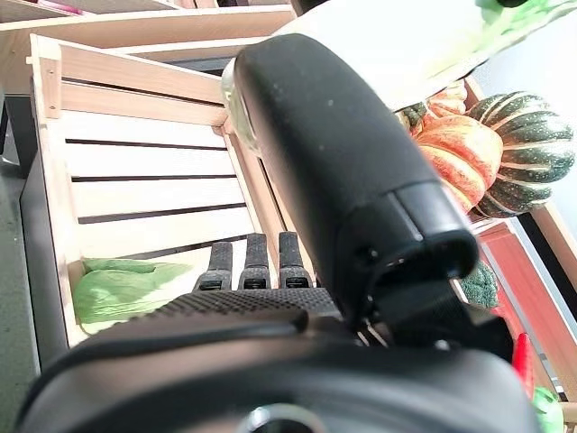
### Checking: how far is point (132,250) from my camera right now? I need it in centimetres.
Around 37.5 cm

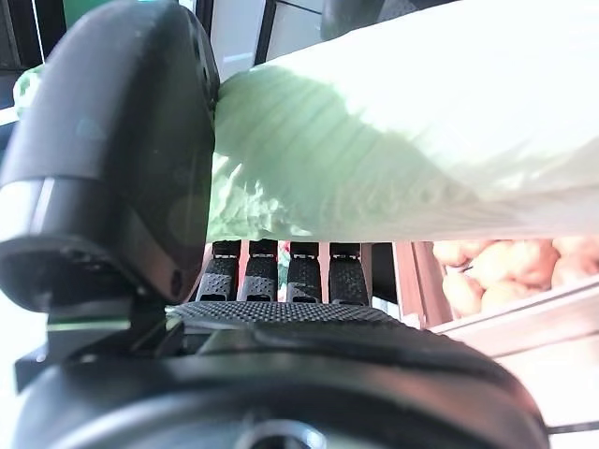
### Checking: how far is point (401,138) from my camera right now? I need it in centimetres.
Around 7.9 cm

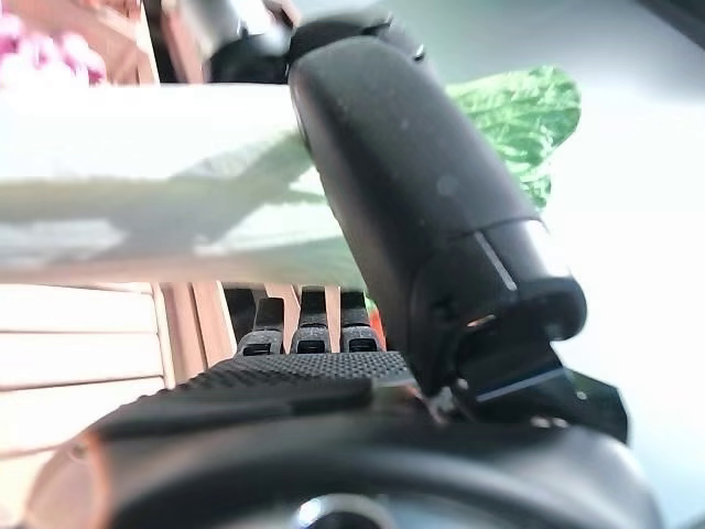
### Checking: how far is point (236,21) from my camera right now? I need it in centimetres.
Around 21.1 cm

